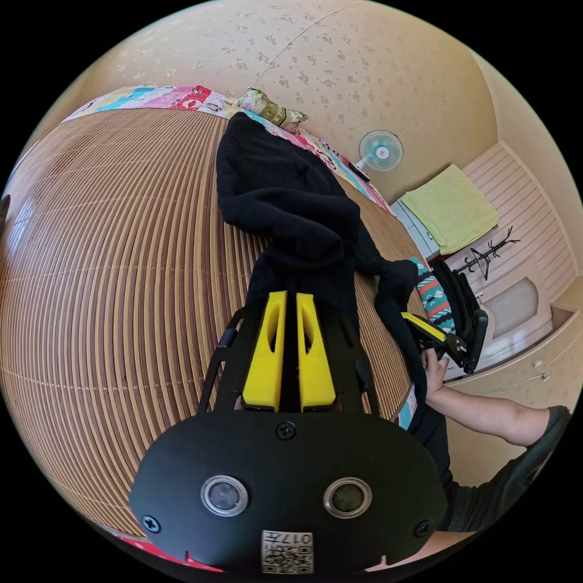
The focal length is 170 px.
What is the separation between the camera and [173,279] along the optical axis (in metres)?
0.14

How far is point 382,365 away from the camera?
0.26m

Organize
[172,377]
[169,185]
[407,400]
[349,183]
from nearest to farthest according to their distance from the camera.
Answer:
[172,377] < [169,185] < [407,400] < [349,183]

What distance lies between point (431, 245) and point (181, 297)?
2.45m

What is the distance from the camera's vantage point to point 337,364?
0.08 meters

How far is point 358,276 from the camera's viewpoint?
34.4 centimetres

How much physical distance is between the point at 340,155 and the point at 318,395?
1.89 metres

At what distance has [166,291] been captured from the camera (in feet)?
0.43

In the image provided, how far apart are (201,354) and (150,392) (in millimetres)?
54

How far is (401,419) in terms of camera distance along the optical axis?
8.81 inches

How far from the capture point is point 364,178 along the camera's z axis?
47.92 inches

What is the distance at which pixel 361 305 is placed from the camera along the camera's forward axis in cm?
30.1

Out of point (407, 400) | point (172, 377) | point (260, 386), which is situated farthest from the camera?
point (407, 400)

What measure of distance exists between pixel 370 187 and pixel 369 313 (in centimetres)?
140.3

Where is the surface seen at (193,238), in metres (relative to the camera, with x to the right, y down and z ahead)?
(-0.113, -0.067, 0.170)

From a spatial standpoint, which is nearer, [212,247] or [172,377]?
[172,377]

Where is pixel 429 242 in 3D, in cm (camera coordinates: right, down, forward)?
(169.6, -68.5, 166.9)

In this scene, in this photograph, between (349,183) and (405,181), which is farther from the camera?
(405,181)

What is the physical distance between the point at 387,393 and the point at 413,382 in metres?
0.12

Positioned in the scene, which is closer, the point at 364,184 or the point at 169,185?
the point at 169,185

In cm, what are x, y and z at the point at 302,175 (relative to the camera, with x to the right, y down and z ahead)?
(2.9, -34.9, 41.9)

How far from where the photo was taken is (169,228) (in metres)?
0.16

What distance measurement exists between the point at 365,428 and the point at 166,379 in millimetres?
137
